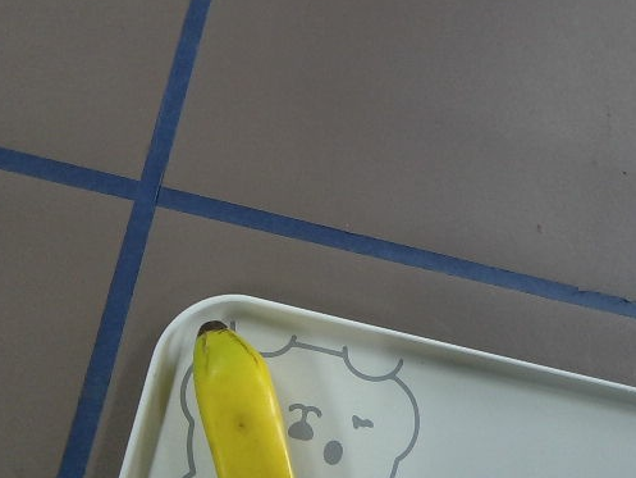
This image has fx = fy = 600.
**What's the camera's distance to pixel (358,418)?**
28.2 centimeters

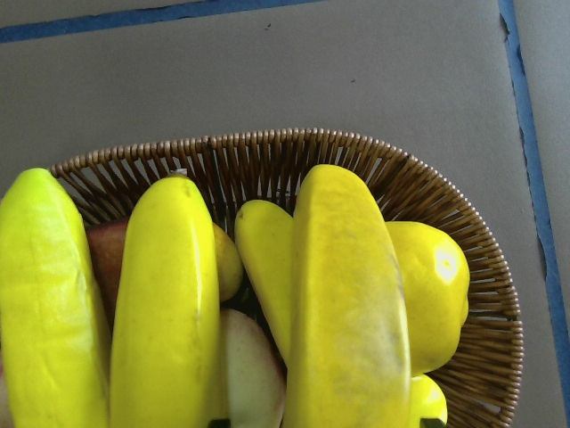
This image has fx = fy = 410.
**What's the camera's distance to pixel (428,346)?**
18.9 centimeters

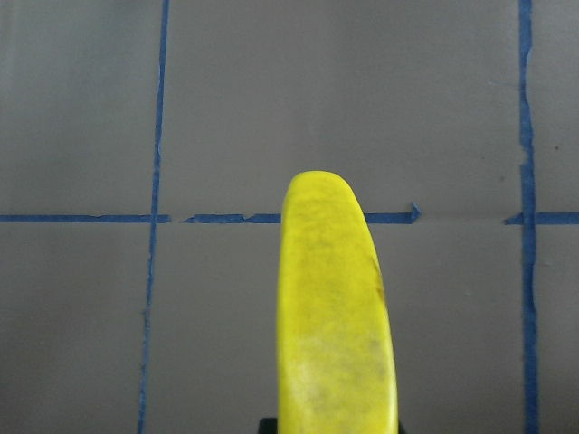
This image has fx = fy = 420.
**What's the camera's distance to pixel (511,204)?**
34.9 centimeters

